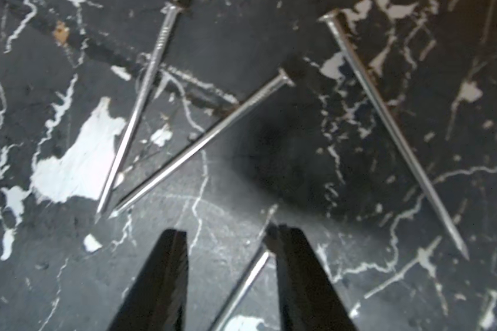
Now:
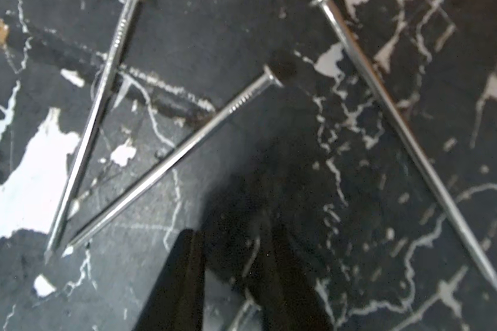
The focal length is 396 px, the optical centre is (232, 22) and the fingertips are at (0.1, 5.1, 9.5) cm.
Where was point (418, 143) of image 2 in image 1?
[403, 135]
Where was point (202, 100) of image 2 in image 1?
[227, 94]
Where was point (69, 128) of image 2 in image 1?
[117, 114]
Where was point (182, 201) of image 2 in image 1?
[209, 176]
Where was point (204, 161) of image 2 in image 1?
[228, 144]
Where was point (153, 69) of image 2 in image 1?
[188, 68]
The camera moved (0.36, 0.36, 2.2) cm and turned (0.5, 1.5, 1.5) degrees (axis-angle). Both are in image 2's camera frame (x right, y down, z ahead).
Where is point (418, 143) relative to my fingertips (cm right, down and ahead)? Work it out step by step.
Match in image 1: (403, 135)
Lens distortion: small
With the camera's turn undone = (403, 135) rotated by (-0.5, -1.5, -1.5) degrees = (394, 133)
Disparity in x = 394 - 418 = -24 px
Pixels from centre = 394 - 232 = 162 px
Depth = (focal length * move right - pixels from centre * move ahead) / disparity = (396 * 0.36 - 162 * 2.2) / (-24) = (142.56 - 356.4) / (-24) = -213.84 / (-24) = 8.9 cm
Right of the camera ≈ 4.2 cm
Down from the camera ≈ 2.5 cm
From the fingertips = (right, down, depth) - fingertips = (4.2, 2.5, 8.9) - (0.1, 5.1, 9.5) = (4.1, -2.6, -0.6) cm
Between the fingers? no
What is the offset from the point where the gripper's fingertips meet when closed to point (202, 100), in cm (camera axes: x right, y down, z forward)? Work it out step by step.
Match in image 1: (227, 94)
Lens distortion: small
With the camera's turn undone = (227, 94) rotated by (-0.5, -1.5, -1.5) degrees = (219, 98)
Disparity in x = 219 - 202 = 17 px
Pixels from centre = 219 - 232 = -13 px
Depth = (focal length * move right - pixels from centre * move ahead) / disparity = (396 * 0.36 - (-13) * 2.2) / 17 = (142.56 - (-28.6)) / 17 = 171.16 / 17 = 10.1 cm
Right of the camera = (x - centre x) * depth / focal length = (202 - 232) * 10.1 / 396 = -0.8 cm
Down from the camera = (y - centre y) * depth / focal length = (100 - 22) * 10.1 / 396 = 2.0 cm
From the fingertips = (right, down, depth) - fingertips = (-0.8, 2.0, 10.1) - (0.1, 5.1, 9.5) = (-0.9, -3.1, 0.6) cm
Between the fingers? no
